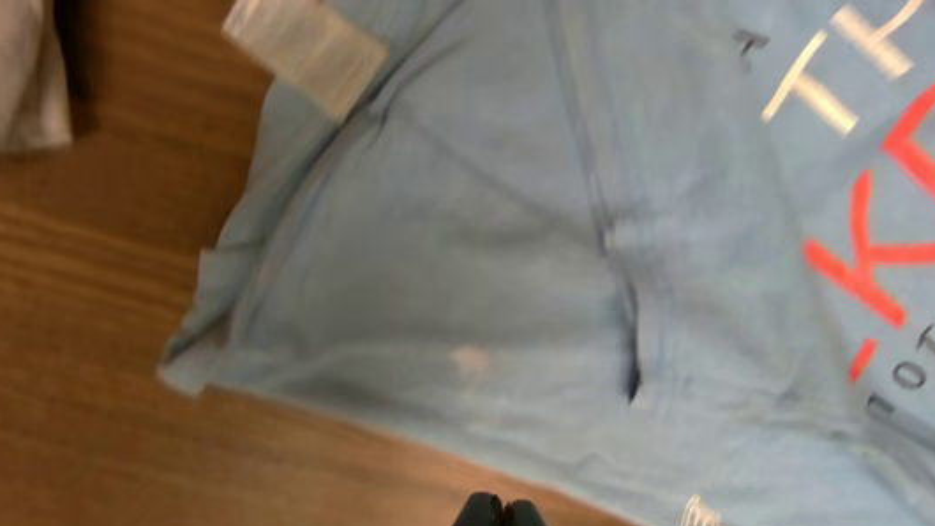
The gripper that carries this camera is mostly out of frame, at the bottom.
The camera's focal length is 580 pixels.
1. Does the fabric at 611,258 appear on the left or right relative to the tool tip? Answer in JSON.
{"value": "right"}
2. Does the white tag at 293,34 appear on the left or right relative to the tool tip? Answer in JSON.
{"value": "left"}
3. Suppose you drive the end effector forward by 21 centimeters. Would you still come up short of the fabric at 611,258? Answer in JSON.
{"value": false}
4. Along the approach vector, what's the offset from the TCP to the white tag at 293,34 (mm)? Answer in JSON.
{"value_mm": 131}
